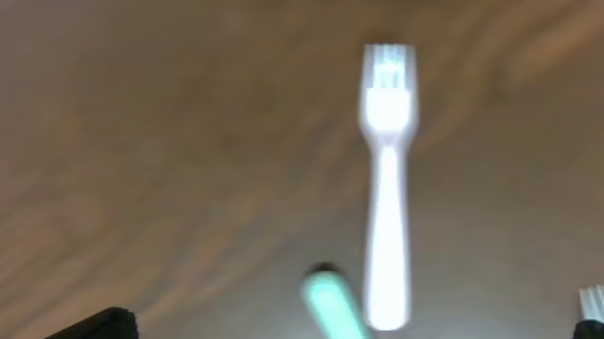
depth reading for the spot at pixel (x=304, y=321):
27.2 cm
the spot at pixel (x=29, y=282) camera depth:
29.5 cm
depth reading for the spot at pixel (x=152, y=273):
28.4 cm
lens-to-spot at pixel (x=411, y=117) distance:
25.6 cm
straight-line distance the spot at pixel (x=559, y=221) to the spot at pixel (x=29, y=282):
31.8 cm
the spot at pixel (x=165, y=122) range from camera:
27.7 cm
